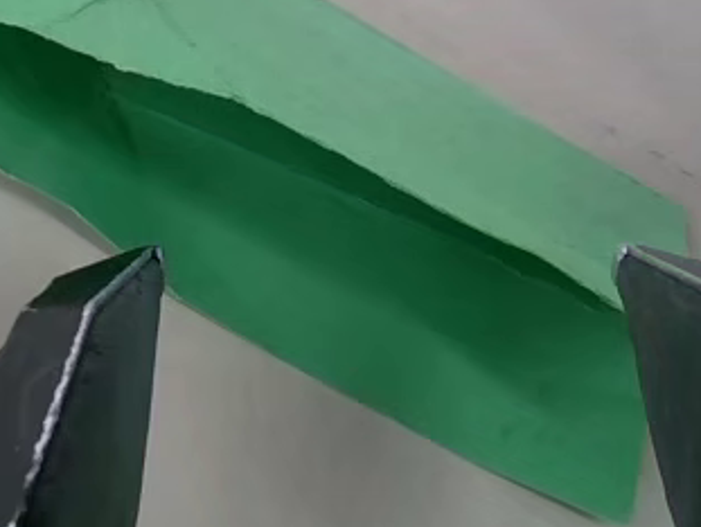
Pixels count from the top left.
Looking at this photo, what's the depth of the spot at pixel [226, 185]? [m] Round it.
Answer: 0.16 m
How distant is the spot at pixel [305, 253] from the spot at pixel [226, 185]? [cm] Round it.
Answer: 2 cm
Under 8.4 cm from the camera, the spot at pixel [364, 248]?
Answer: no
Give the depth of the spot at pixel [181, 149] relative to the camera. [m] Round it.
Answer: 0.16 m
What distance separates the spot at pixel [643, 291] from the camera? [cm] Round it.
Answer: 9 cm
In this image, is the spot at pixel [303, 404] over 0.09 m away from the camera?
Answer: yes
